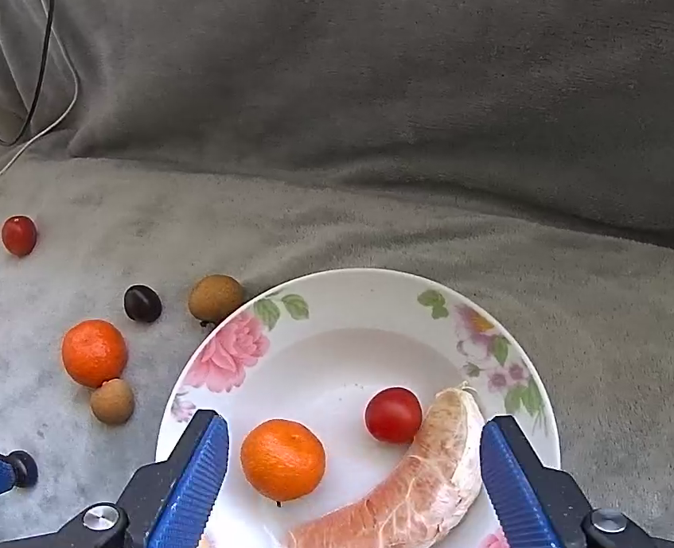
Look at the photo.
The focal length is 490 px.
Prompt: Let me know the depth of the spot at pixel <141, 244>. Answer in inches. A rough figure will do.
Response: approximately 12in

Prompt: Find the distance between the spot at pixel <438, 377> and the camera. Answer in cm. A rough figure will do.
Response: approximately 21cm

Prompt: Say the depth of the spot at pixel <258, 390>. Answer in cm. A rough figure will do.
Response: approximately 23cm

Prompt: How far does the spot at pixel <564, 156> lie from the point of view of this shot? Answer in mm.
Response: approximately 221mm

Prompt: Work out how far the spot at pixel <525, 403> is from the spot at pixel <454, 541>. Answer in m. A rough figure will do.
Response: approximately 0.07m

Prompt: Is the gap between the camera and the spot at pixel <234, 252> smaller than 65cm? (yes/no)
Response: yes

